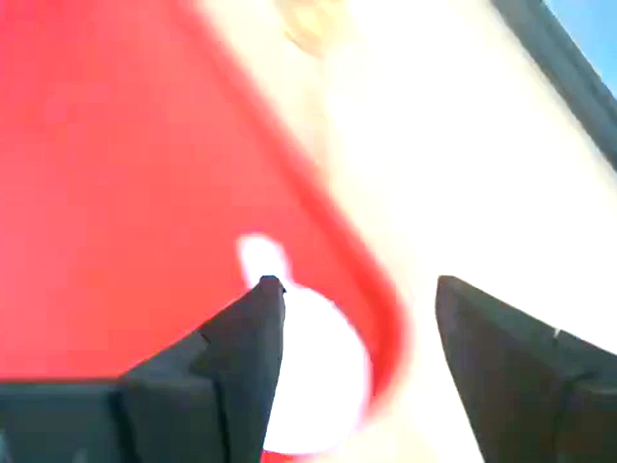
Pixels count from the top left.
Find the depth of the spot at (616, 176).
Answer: around 33.2 cm
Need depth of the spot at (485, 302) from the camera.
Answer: around 8.9 cm
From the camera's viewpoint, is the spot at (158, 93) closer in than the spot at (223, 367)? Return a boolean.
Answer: false
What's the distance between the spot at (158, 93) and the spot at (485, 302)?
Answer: around 33.1 cm
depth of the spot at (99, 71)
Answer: around 34.8 cm
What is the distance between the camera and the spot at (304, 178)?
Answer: around 33.8 cm
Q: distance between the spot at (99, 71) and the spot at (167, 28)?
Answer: around 6.8 cm
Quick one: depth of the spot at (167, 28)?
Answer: around 35.0 cm
